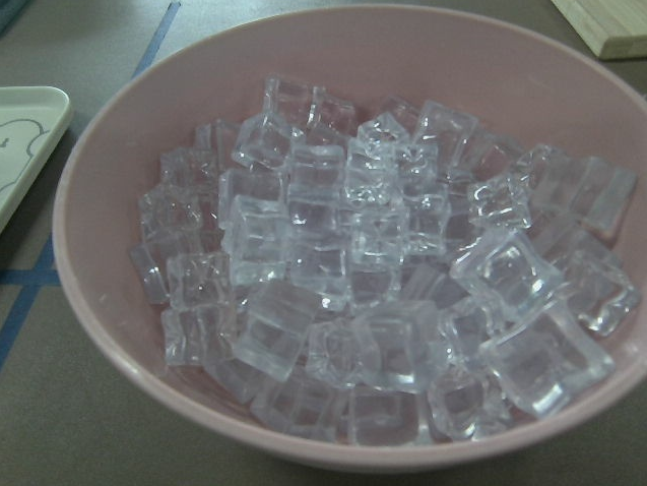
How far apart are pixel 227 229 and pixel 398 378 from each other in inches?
3.33

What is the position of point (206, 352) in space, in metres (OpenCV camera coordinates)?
(-0.039, 0.036, 0.156)

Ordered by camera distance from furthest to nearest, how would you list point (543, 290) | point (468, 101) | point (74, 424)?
point (468, 101), point (74, 424), point (543, 290)

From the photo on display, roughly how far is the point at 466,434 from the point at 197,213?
129 millimetres

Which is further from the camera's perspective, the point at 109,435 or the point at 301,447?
the point at 109,435

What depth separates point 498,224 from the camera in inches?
7.17

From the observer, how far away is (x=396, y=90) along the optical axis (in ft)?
0.769

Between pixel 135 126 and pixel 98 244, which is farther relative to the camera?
pixel 135 126

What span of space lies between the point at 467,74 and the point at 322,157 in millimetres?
82

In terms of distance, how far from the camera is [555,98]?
19.6 cm

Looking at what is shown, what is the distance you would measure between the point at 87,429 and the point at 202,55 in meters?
0.168

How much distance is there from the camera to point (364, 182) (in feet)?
0.631

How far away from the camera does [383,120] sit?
21.5 centimetres

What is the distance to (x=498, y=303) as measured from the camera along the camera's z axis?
0.152m

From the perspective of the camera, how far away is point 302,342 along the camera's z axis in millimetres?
156

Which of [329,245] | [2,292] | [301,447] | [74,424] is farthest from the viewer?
[2,292]

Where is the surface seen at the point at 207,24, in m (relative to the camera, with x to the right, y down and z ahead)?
(-0.103, -0.194, 0.422)

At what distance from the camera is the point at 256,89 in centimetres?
22.7

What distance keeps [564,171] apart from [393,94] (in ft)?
0.299

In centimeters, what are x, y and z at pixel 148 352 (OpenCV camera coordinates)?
(-5.3, 3.3, 14.3)

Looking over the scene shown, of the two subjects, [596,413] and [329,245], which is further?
[329,245]

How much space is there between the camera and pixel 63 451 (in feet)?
0.630

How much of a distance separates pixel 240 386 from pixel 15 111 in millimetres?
308
